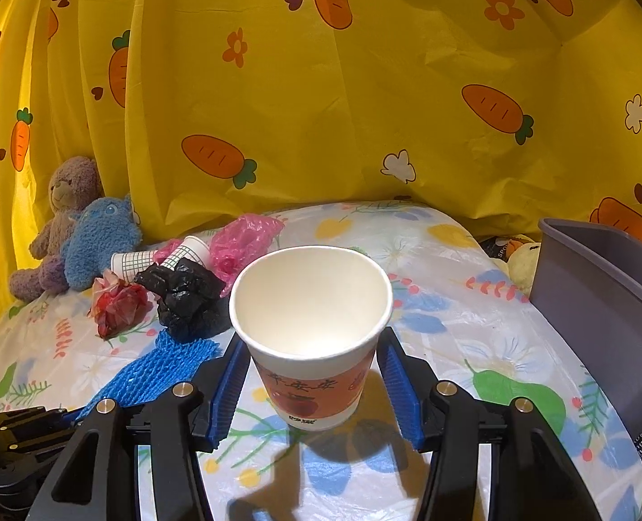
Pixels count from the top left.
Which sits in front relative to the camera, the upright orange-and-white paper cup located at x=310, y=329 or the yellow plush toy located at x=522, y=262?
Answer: the upright orange-and-white paper cup
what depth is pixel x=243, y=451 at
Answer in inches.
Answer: 6 inches
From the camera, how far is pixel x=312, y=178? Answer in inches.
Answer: 19 inches
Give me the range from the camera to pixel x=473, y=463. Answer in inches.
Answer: 2 inches
